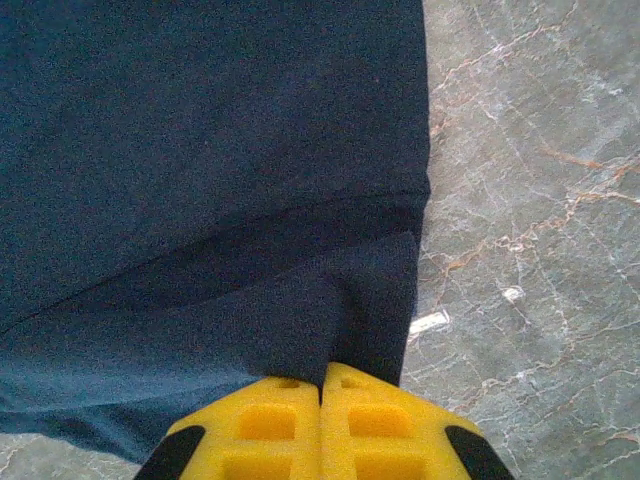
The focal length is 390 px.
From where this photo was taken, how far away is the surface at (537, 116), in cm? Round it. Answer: Roughly 14 cm from the viewpoint.
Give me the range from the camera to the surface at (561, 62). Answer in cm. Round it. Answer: The depth is 13 cm.
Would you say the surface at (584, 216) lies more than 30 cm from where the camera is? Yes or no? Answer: No
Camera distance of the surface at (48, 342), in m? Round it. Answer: About 0.16 m.
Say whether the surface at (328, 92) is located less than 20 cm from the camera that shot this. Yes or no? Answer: Yes
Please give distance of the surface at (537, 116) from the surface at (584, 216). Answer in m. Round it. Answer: It comes to 0.04 m.
